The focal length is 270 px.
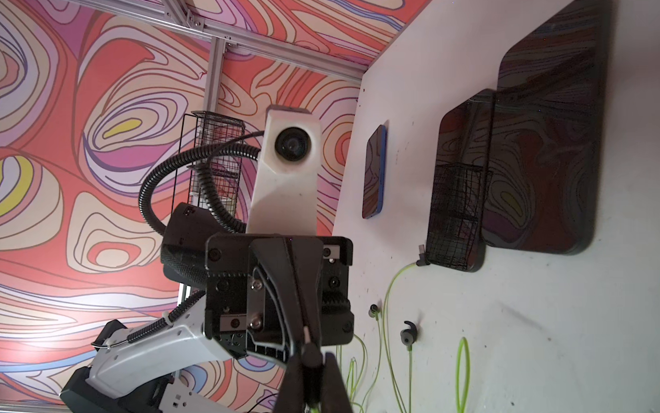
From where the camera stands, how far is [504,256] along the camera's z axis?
0.211 meters

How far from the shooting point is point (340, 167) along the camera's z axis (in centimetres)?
78.2

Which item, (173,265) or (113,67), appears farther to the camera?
(113,67)

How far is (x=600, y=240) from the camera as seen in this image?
154 millimetres

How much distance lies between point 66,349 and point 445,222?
98.0cm

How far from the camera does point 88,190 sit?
2.126 ft

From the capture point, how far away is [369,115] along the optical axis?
600mm

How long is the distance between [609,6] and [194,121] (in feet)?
2.407

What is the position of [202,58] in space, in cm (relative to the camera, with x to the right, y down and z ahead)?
(-32.6, -35.1, 67.8)

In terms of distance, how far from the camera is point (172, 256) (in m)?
0.225

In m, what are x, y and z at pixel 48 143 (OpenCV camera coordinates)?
(-0.689, -0.144, 0.621)

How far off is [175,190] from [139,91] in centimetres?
24.1

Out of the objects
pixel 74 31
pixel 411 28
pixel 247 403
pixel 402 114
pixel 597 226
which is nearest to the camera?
pixel 597 226

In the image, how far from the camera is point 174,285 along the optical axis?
28.00 inches

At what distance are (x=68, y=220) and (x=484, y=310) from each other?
0.897 metres

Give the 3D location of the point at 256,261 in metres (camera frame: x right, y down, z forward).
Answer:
(-0.046, 0.032, 0.163)

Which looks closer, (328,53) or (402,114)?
(402,114)

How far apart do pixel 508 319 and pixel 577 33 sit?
181mm

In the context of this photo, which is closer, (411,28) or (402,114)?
(402,114)

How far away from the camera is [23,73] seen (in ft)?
1.967

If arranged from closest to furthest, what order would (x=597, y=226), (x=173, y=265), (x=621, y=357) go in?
(x=621, y=357) → (x=597, y=226) → (x=173, y=265)

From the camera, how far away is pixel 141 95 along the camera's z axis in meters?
0.654

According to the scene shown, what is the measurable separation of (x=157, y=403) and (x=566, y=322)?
0.474m
